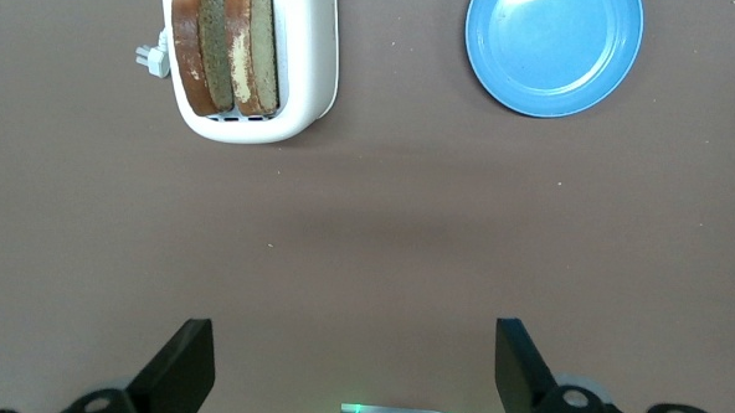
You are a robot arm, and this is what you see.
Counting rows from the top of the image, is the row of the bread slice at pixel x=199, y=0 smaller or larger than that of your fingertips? smaller
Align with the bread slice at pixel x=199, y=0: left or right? left
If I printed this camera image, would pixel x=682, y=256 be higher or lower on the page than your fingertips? higher
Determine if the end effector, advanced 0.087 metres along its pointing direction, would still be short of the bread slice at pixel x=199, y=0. yes
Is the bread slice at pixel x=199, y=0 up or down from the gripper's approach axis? up
